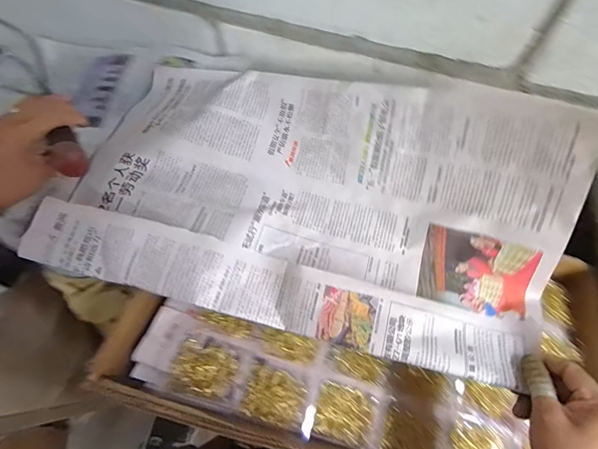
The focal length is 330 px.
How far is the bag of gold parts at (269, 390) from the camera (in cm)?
38.4
